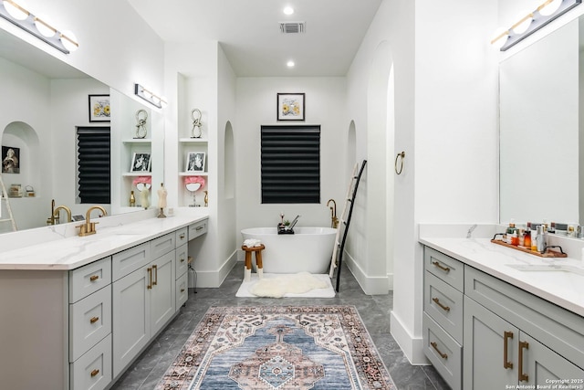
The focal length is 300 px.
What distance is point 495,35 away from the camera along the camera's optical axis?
77.7 inches

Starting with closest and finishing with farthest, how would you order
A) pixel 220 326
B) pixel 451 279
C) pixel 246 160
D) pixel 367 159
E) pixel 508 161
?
pixel 451 279
pixel 508 161
pixel 220 326
pixel 367 159
pixel 246 160

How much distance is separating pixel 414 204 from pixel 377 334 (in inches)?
46.3

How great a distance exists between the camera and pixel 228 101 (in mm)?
4367

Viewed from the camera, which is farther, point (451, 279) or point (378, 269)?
point (378, 269)

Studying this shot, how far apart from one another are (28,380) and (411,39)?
9.56 ft

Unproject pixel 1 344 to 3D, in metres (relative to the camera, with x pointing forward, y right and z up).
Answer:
(1.39, -1.34, -0.69)

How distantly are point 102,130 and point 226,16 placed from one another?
171cm

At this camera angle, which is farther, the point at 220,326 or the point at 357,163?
the point at 357,163

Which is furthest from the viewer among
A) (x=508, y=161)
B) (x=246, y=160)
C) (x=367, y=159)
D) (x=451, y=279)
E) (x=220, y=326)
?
(x=246, y=160)

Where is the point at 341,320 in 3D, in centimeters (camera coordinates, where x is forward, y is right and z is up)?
(275, 45, -114)

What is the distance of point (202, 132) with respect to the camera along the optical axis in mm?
3744

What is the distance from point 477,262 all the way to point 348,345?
4.25 ft

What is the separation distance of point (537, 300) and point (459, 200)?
1.11 metres

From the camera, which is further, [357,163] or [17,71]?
[357,163]

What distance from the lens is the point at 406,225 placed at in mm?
2215

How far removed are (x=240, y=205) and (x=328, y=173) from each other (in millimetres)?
1536

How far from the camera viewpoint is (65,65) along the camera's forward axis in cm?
210

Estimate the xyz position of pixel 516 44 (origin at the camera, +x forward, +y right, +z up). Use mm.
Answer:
(1923, 1432, 958)

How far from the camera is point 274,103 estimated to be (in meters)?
4.95

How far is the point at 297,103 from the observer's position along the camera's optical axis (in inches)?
195

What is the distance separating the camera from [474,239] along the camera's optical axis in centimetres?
201

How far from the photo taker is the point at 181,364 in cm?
207
